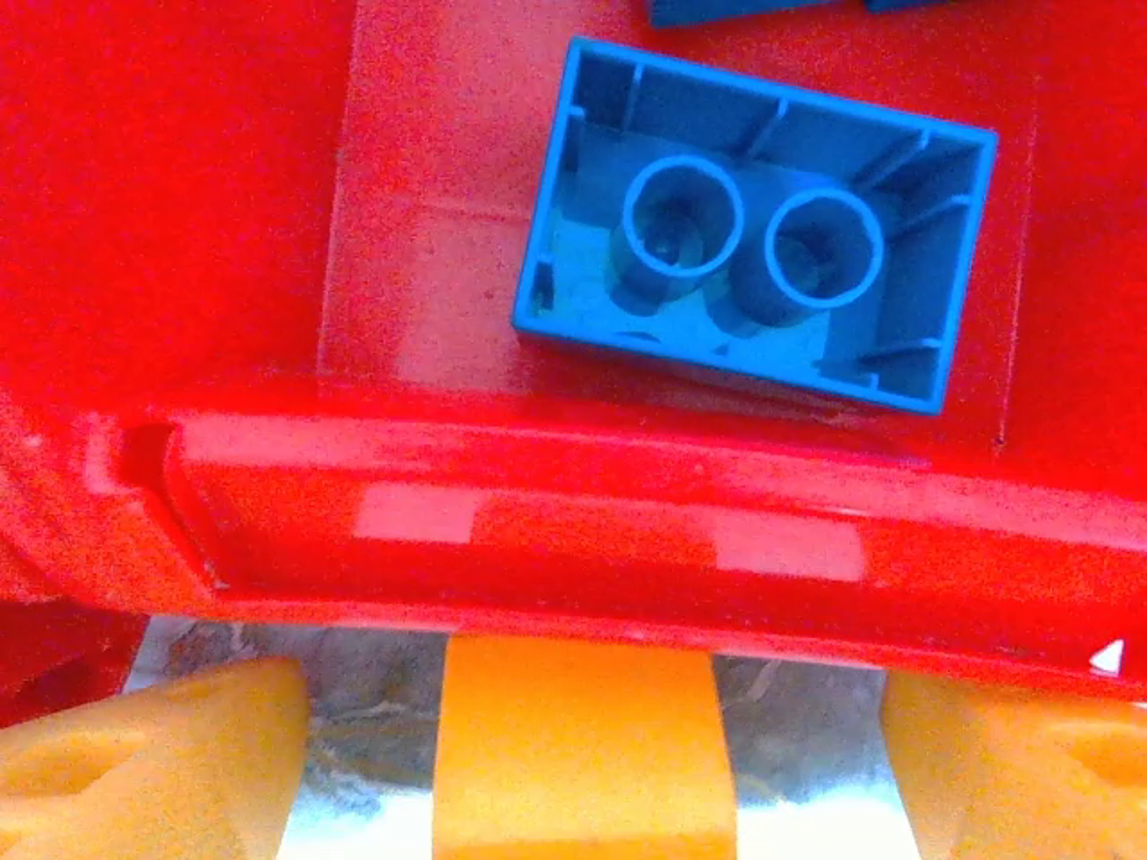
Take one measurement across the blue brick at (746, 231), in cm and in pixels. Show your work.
Physical size ~ 4.8 cm
Opposite edges: (542, 185), (965, 281)
Size in the image = sqrt((965 - 542)**2 + (281 - 185)**2) = 434 px
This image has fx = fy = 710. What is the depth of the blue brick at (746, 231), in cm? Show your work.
Distance = focal length * physical size / size in the image = 710 * 4.8 / 434 = 7.9 cm
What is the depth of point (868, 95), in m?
0.098
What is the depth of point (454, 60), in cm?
9.5
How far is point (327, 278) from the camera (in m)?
0.094
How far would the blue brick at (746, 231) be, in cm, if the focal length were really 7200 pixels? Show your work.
Distance = focal length * physical size / size in the image = 7200 * 4.8 / 434 = 79.6 cm
